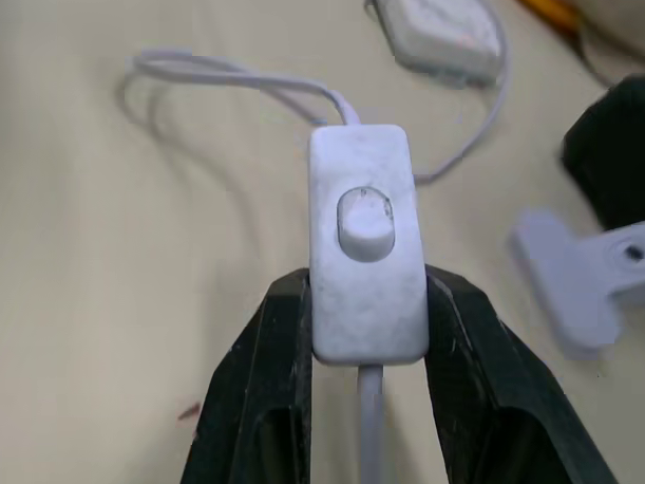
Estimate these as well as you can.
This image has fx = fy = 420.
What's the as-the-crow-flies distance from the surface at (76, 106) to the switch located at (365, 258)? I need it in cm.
14.9 cm.
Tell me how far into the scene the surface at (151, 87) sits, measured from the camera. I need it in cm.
18.9 cm.
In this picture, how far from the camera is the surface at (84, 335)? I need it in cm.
12.0 cm.
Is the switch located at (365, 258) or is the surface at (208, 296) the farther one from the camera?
The surface at (208, 296).
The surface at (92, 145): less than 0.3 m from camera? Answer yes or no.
Yes.
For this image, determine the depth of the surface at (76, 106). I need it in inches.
6.6 in.
